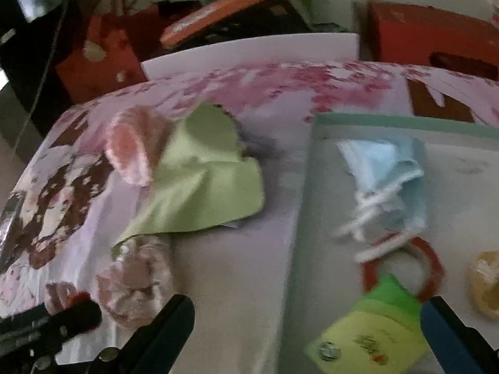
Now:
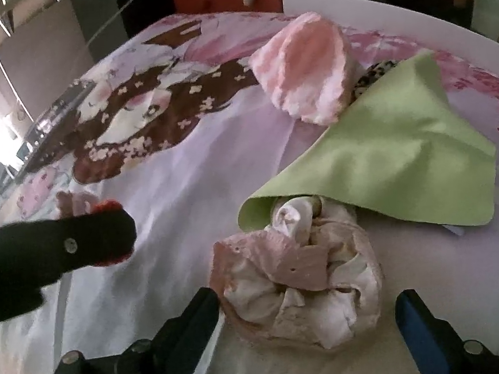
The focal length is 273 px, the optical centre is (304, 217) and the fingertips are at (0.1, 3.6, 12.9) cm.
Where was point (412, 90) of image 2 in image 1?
[181, 142]
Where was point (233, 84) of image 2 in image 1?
[108, 168]
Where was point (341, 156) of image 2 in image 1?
[157, 202]
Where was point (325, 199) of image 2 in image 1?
[143, 235]
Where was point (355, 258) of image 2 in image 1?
[158, 264]
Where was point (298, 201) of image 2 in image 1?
[129, 241]
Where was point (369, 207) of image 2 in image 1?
[169, 230]
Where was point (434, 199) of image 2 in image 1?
[213, 209]
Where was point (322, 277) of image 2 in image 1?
[145, 279]
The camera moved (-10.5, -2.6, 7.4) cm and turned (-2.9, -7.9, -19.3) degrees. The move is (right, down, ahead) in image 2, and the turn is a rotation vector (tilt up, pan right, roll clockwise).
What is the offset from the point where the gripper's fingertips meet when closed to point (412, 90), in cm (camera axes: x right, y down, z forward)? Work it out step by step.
Match in image 1: (181, 142)
Lens distortion: too large to triangulate
Depth ≈ 13.2 cm
Right of the camera ≈ 6.0 cm
Down from the camera ≈ -7.1 cm
From the fingertips = (right, down, depth) - fingertips = (6.0, -7.1, 13.2) - (0.1, 3.6, 12.9) = (5.9, -10.7, 0.3) cm
Would the fingertips close on that exact spot? no
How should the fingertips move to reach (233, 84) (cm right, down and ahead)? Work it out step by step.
Match in image 1: (108, 168)
Lens distortion: too large to triangulate
Depth ≈ 22.1 cm
Right of the camera ≈ -6.5 cm
Down from the camera ≈ -12.1 cm
From the fingertips = (right, down, depth) - fingertips = (-6.5, -12.1, 22.1) - (0.1, 3.6, 12.9) = (-6.6, -15.7, 9.2) cm
Would the fingertips close on that exact spot? no
